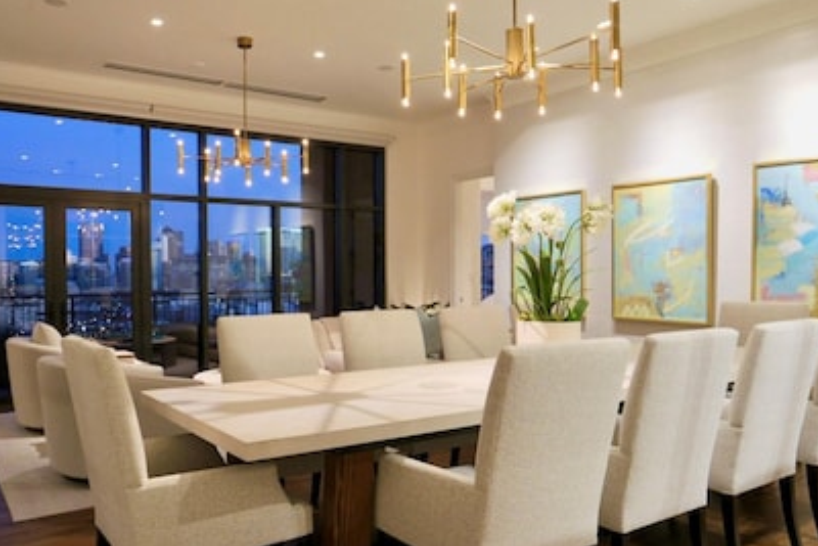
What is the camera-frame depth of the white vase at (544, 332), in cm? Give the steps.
Edges: (515, 332), (582, 332)
Physical size across the line of sight ~ 31.3 cm
Apparent size = 582 - 515 = 67 px
Focal length ~ 660 px
Depth = focal length * physical size / apparent size = 660 * 31.3 / 67 = 308.3 cm
